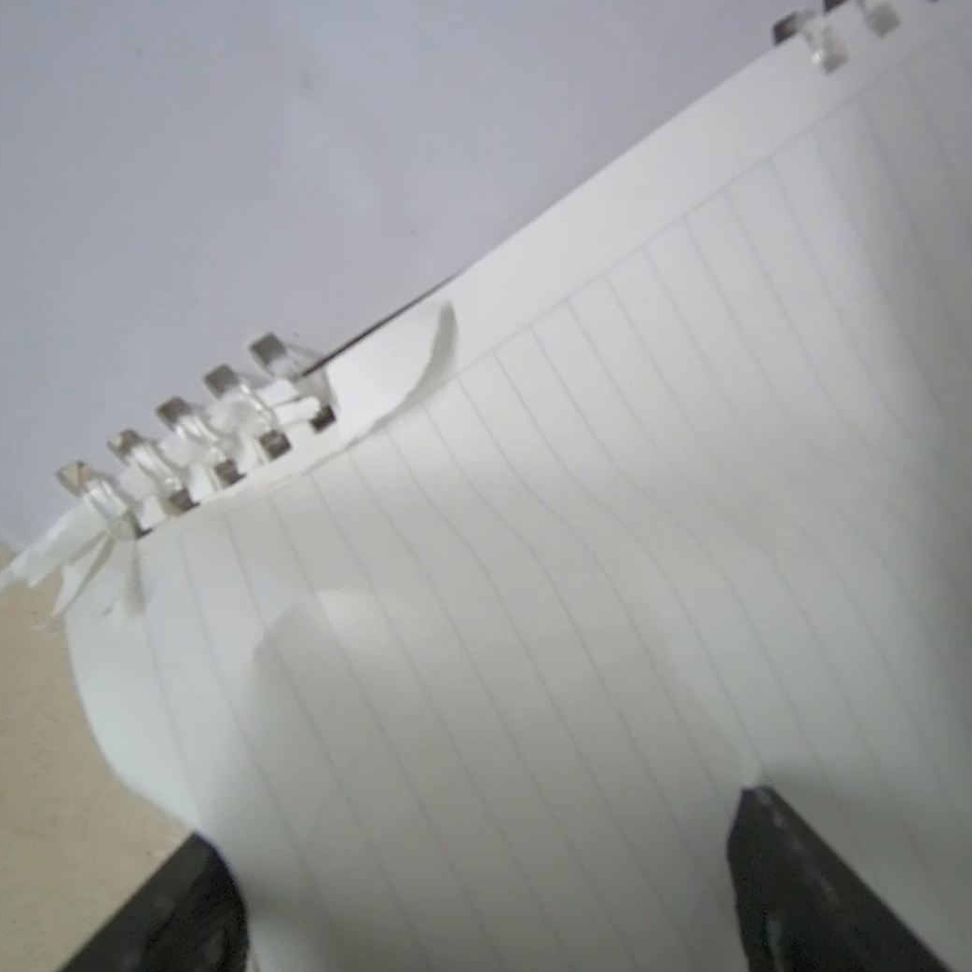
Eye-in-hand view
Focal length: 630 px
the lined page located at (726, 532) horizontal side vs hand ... Right
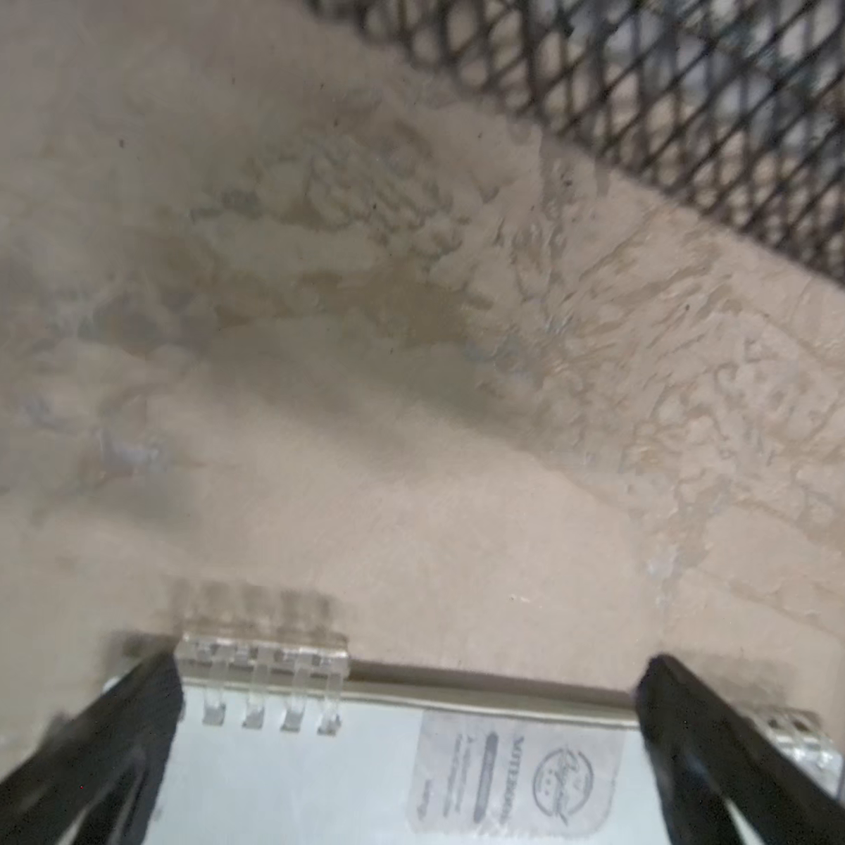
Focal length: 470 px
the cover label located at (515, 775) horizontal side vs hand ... Right
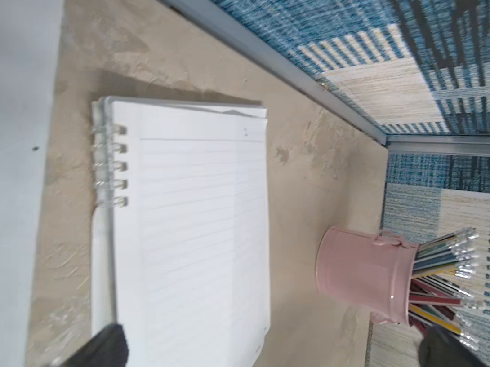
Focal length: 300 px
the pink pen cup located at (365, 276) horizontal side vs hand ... Right
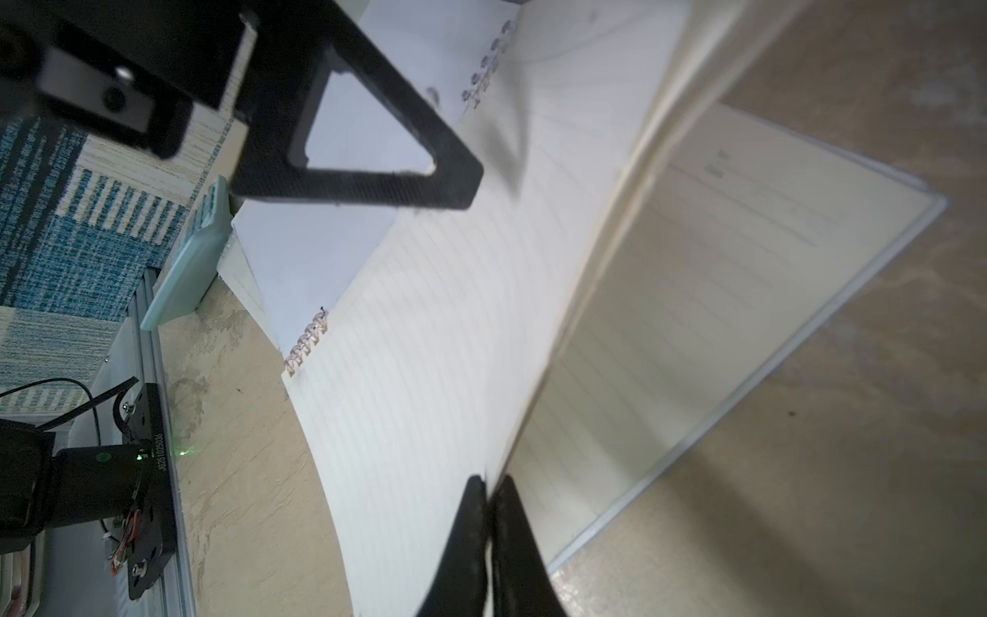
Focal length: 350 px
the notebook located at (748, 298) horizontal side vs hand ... Right
